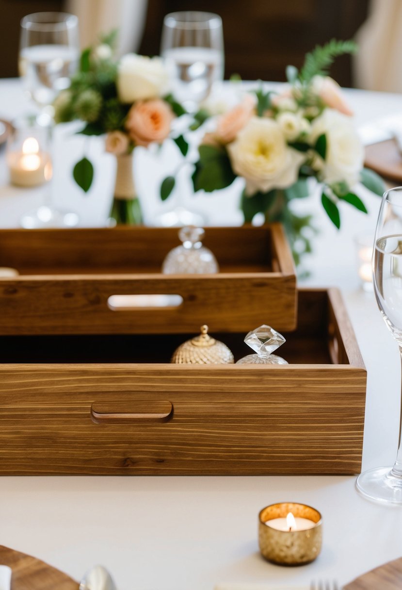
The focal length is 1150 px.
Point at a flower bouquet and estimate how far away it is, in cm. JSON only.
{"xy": [289, 148], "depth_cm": 110.0}
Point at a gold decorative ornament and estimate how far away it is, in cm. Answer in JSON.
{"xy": [202, 351], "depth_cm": 89.0}
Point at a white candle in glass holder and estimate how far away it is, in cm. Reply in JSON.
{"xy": [29, 164], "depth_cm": 136.8}
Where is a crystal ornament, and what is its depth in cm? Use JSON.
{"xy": [190, 254], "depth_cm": 102.6}
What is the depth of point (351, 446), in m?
0.840
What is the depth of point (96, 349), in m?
1.011
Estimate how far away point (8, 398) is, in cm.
83.6
